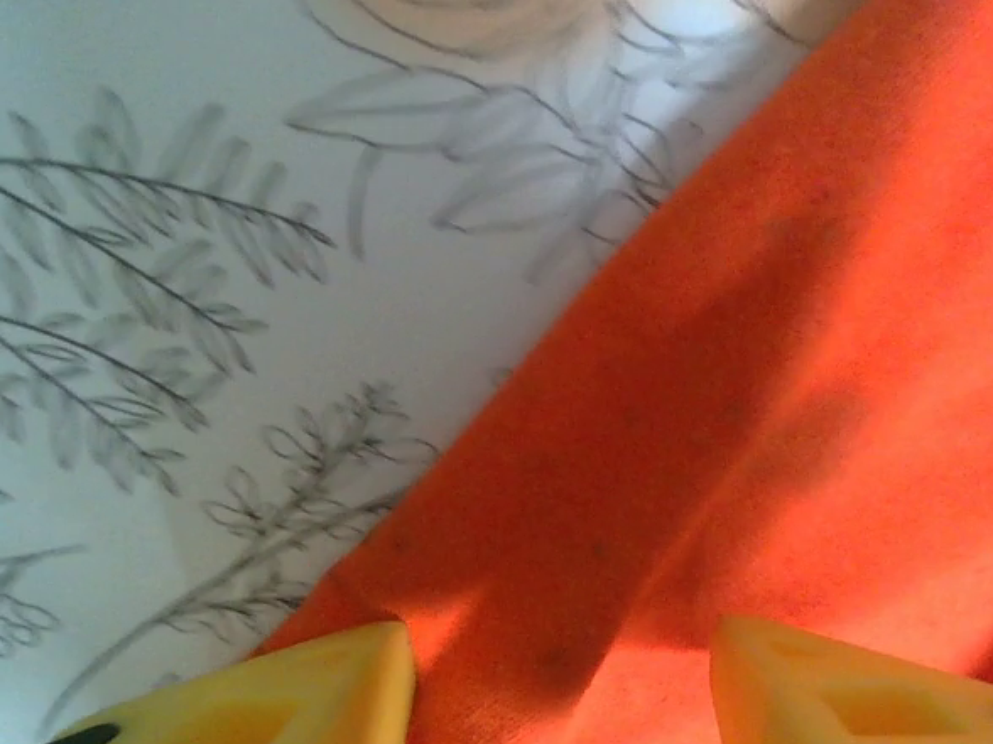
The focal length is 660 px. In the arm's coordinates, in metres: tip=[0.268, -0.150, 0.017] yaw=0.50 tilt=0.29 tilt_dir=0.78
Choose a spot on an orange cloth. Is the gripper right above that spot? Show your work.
Orange cloth: pixel (801, 414)
Going straight down, the gripper lands at: (558, 646)
Error right in the image ≈ 0.036 m
Error up in the image ≈ 0.032 m
Image right, in the arm's axes = (cos(yaw), sin(yaw)) = (cos(0.50), sin(0.50)) = (0.878, 0.479)
Image up, in the arm's axes = (-sin(yaw), cos(yaw)) = (-0.479, 0.878)
Move = error right * image right + error up * image up = 0.036 * (0.878, 0.479) + 0.032 * (-0.479, 0.878) = (0.016, 0.045) m
New position = tip + move = (0.268, -0.150) + (0.016, 0.045) = (0.284, -0.105) m
Distance to move = sqrt(0.016^2 + 0.045^2) = 0.048 m
Lined up (within 0.02 m)? 0.048 >= 0.02, so no
